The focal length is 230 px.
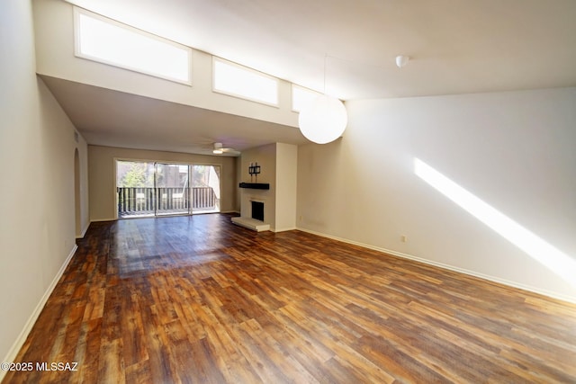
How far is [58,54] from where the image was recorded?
7.89 ft

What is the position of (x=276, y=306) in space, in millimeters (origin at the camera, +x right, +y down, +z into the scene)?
(-121, 1234, 2484)

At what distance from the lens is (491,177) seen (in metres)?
3.25

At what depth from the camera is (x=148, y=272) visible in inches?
130

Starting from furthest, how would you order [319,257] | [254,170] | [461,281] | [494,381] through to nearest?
[254,170] > [319,257] > [461,281] > [494,381]

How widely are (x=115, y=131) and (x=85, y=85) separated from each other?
2.79m

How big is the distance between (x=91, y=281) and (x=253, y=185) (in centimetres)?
421

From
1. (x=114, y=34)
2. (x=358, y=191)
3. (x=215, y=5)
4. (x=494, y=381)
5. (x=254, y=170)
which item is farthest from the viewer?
(x=254, y=170)

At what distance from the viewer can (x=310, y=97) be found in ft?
15.0

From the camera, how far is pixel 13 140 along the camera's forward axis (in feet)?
5.75

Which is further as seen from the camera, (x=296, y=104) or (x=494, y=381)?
(x=296, y=104)

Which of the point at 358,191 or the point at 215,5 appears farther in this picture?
the point at 358,191

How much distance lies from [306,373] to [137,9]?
147 inches

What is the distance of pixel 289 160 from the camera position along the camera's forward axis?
625 cm

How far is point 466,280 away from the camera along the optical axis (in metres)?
3.28

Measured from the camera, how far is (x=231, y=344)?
73.9 inches

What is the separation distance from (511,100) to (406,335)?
11.0ft

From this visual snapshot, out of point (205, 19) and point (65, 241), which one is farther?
point (65, 241)

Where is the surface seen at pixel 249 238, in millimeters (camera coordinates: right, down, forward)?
(-884, 1082, 5316)

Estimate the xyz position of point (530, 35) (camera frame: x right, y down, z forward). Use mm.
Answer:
(2013, -1300, 1909)

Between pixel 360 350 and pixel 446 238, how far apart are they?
2746 millimetres

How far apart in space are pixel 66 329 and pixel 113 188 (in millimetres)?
6448

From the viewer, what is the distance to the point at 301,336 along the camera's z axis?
6.56 ft
